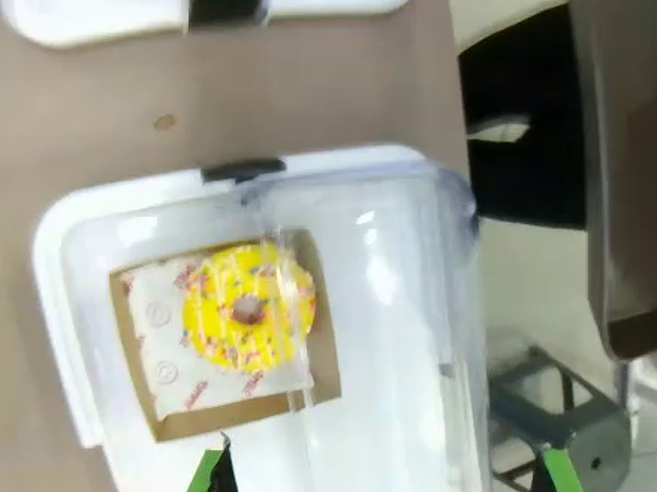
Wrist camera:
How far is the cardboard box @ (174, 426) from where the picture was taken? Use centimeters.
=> 37 centimeters
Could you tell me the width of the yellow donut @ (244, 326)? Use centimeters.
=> 9 centimeters
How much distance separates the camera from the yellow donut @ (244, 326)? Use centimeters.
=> 37 centimeters
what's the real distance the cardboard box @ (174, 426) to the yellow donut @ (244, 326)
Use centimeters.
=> 9 centimeters
